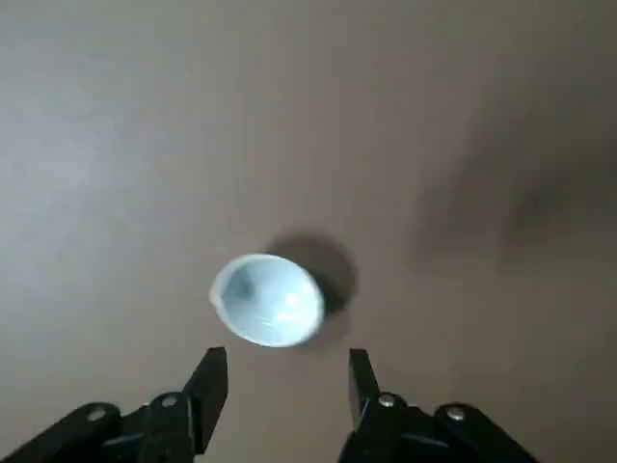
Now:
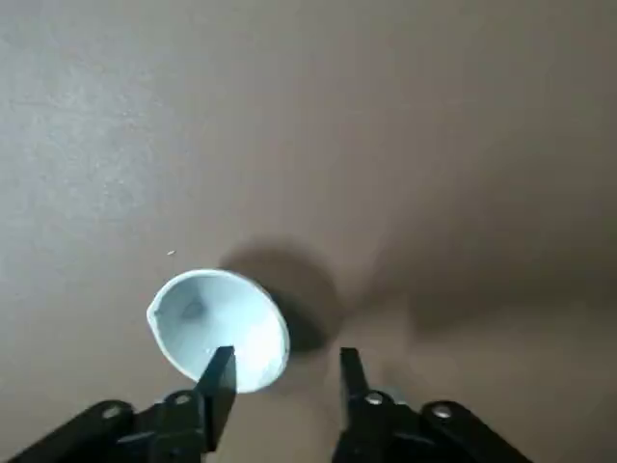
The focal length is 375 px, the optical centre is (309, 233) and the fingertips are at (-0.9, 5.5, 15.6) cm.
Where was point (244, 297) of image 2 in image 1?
[287, 274]
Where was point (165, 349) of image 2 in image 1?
[228, 320]
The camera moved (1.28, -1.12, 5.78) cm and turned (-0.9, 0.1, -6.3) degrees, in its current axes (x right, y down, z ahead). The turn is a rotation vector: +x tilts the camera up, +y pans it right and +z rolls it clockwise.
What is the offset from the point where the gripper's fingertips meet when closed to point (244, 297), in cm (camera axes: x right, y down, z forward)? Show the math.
In image 1: (287, 274)
Lens distortion: small
Without the rotation = (287, 274) rotated by (0.9, -0.1, 6.3) degrees = (282, 265)
Disparity in x = 282 − 244 = 38 px
Pixels from centre = 282 − 309 = -27 px
Depth = (focal length × move right − pixels from centre × move ahead) / disparity = (375 × 1.28 − (-27) × 5.78) / 38 = (480 − (-156.06)) / 38 = 636.06 / 38 = 16.7 cm
Right of the camera = (x − centre x) × depth / focal length = (244 − 309) × 16.7 / 375 = -2.9 cm
Down from the camera = (y − centre y) × depth / focal length = (297 − 233) × 16.7 / 375 = 2.9 cm
From the fingertips = (right, down, depth) − fingertips = (-2.9, 2.9, 16.7) − (-0.9, 5.5, 15.6) = (-2.0, -2.6, 1.1) cm
Between the fingers? no
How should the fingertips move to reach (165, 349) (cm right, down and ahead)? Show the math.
In image 1: (228, 320)
Lens distortion: small
Without the rotation = (228, 320) rotated by (0.9, -0.1, 6.3) degrees = (219, 304)
Disparity in x = 219 − 165 = 54 px
Pixels from centre = 219 − 309 = -90 px
Depth = (focal length × move right − pixels from centre × move ahead) / disparity = (375 × 1.28 − (-90) × 5.78) / 54 = (480 − (-520.2)) / 54 = 1000.2 / 54 = 18.5 cm
Right of the camera = (x − centre x) × depth / focal length = (165 − 309) × 18.5 / 375 = -7.1 cm
Down from the camera = (y − centre y) × depth / focal length = (349 − 233) × 18.5 / 375 = 5.7 cm
From the fingertips = (right, down, depth) − fingertips = (-7.1, 5.7, 18.5) − (-0.9, 5.5, 15.6) = (-6.2, 0.2, 2.9) cm
Between the fingers? no
